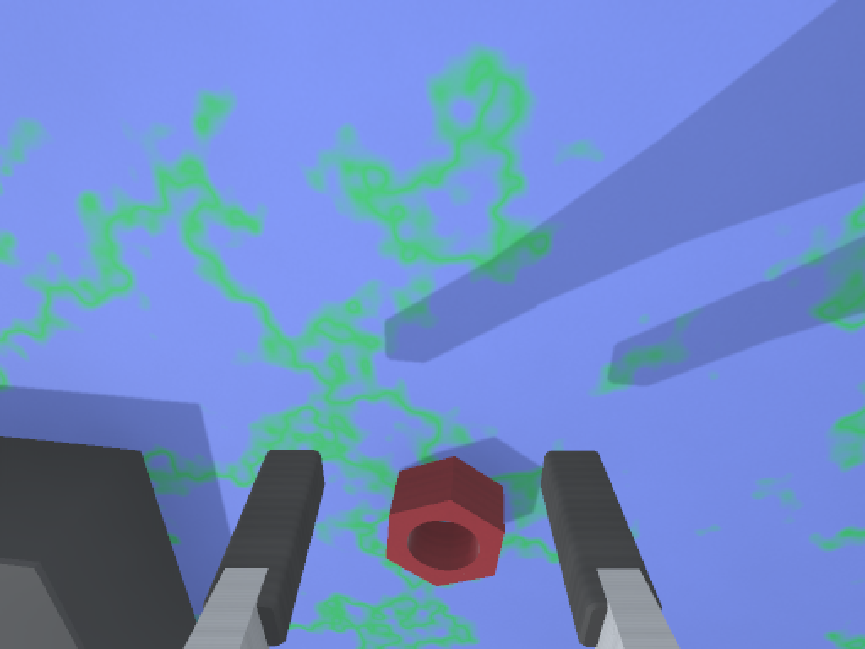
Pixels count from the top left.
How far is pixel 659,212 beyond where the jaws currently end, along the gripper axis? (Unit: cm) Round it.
about 2 cm

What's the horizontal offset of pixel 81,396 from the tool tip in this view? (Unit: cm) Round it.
left: 9 cm

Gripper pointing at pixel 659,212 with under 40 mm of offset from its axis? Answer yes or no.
no

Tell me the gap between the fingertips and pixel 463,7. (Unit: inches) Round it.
about 3 in

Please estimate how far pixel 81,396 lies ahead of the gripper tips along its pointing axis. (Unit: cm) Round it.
about 3 cm

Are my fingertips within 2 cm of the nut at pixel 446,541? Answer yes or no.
no

